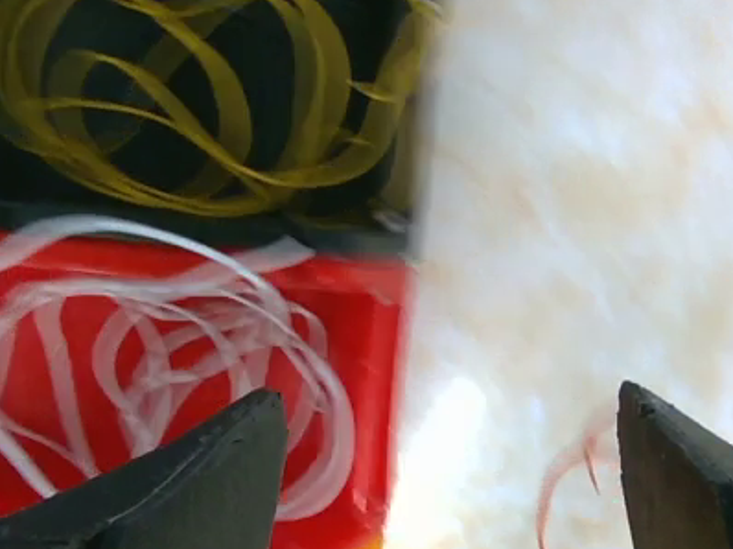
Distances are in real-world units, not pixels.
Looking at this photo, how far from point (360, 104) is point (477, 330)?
0.400ft

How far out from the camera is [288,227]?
0.813 ft

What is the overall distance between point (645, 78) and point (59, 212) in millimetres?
279

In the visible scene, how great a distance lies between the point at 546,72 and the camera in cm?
34.6

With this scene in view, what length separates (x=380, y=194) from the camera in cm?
28.8

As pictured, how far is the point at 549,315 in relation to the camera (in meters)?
0.358

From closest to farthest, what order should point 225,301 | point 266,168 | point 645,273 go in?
1. point 225,301
2. point 266,168
3. point 645,273

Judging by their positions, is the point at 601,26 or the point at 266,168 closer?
the point at 266,168

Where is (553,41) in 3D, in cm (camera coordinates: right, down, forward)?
(9.0, -11.2, 34.5)

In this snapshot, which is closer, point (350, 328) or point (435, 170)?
point (350, 328)

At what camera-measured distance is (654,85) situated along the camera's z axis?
0.359m

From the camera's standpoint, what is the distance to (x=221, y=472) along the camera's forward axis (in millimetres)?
109

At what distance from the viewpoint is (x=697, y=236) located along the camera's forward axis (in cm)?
37.3

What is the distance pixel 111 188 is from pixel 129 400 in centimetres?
8.7

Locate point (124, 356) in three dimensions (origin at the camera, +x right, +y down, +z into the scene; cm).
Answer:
(-9.8, 3.4, 30.3)

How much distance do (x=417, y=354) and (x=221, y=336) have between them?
0.306 ft

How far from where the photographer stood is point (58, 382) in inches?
11.82

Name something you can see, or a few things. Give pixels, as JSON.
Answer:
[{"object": "red cable", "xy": [544, 538]}]
